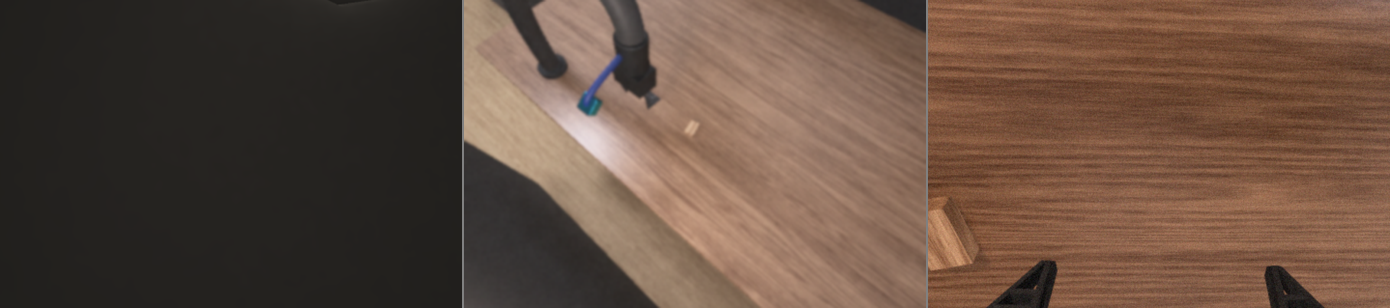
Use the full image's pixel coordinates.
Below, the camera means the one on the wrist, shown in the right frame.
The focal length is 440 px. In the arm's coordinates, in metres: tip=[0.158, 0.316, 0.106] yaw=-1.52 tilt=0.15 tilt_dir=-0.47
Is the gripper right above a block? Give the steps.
Block: at (939, 233)
Going straight down, the gripper lands at: (1150, 129)
Error right in the picture ~ -0.121 m
Error up in the picture ~ -0.060 m
Picture right, in the arm's axes = (cos(yaw), sin(yaw)) = (cos(-1.52), sin(-1.52)) = (0.051, -0.999)
Picture up, in the arm's axes = (-sin(yaw), cos(yaw)) = (0.999, 0.051)
Move = error right * picture right + error up * picture up = -0.121 * (0.051, -0.999) + (-0.060) * (0.999, 0.051) = (-0.066, 0.118) m
Target = tip + move = (0.158, 0.316) + (-0.066, 0.118) = (0.092, 0.434) m
Length of the move = sqrt((-0.066)**2 + 0.118**2) = 0.135 m
Lined up (within 0.02 m)? 0.135 >= 0.02, so no
